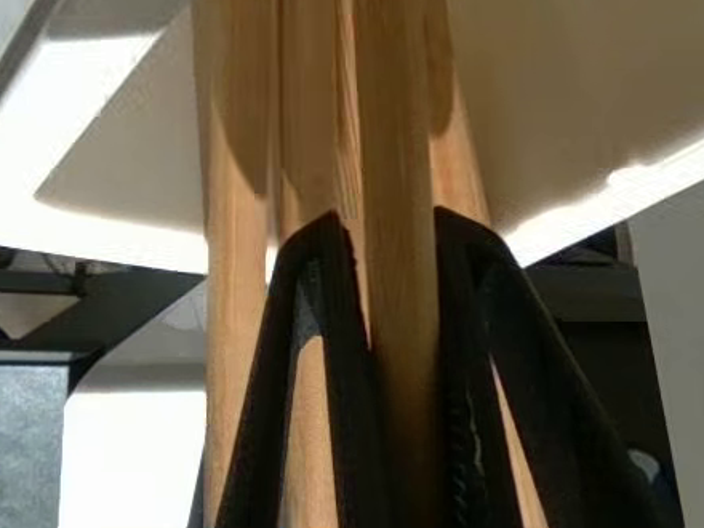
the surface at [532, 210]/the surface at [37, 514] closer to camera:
The surface at [532, 210].
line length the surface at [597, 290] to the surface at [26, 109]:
33.9 centimeters.
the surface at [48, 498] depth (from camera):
37.9 centimeters.
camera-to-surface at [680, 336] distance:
19.8 centimeters.
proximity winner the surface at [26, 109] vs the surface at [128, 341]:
The surface at [26, 109].
